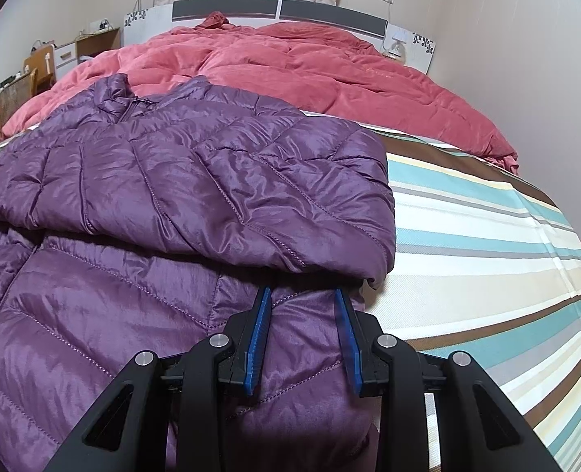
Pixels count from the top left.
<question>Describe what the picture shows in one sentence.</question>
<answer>Black gripper fingers reach toward a partly folded purple quilted item on a bed with striped sheets, with a bunched pinkish-red cover near the headboard.</answer>
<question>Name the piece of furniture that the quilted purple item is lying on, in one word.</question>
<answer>Bed</answer>
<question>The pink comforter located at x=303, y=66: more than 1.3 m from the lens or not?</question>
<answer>Nope.</answer>
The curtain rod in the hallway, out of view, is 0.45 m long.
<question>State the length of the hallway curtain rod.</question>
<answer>0.45 m</answer>
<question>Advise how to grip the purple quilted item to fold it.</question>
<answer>Pinch its edge and lift gently</answer>
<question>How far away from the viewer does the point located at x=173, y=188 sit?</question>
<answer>It's 0.126 m away.</answer>
